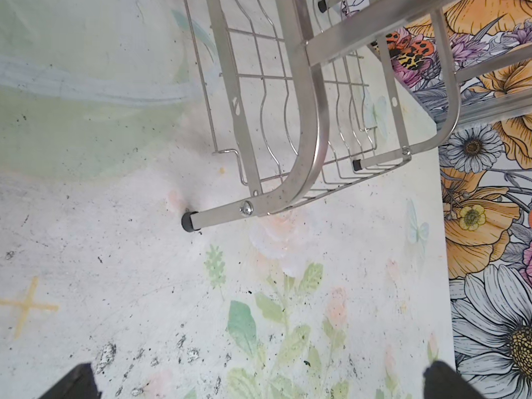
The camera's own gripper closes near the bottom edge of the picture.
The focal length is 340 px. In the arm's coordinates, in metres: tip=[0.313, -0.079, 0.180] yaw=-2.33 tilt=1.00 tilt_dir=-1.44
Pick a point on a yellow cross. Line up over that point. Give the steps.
Yellow cross: at (24, 304)
Where the gripper would land: (71, 331)
Offset right in the image ≈ -0.027 m
Offset up in the image ≈ 0.017 m
Image right, in the arm's axes = (cos(yaw), sin(yaw)) = (cos(-2.33), sin(-2.33)) = (-0.688, -0.725)
Image up, in the arm's axes = (-sin(yaw), cos(yaw)) = (0.725, -0.688)
Move = offset right * image right + offset up * image up = -0.027 * (-0.688, -0.725) + 0.017 * (0.725, -0.688) = (0.031, 0.008) m
New position = tip + move = (0.313, -0.079) + (0.031, 0.008) = (0.344, -0.071) m
Length of the move = sqrt(0.031^2 + 0.008^2) = 0.032 m
Lined up before the move (within 0.02 m)? 0.032 >= 0.02, so no
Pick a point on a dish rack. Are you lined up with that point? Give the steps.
Dish rack: at (302, 51)
Where the gripper would land: (71, 331)
Offset right in the image ≈ 0.050 m
Offset up in the image ≈ 0.135 m
Image right, in the arm's axes = (cos(yaw), sin(yaw)) = (cos(-2.33), sin(-2.33)) = (-0.688, -0.725)
Image up, in the arm's axes = (-sin(yaw), cos(yaw)) = (0.725, -0.688)
Move = offset right * image right + offset up * image up = 0.050 * (-0.688, -0.725) + 0.135 * (0.725, -0.688) = (0.063, -0.129) m
New position = tip + move = (0.313, -0.079) + (0.063, -0.129) = (0.376, -0.208) m
Length of the move = sqrt(0.063^2 + (-0.129)^2) = 0.144 m
Lined up (within 0.02 m)? 0.144 >= 0.02, so no
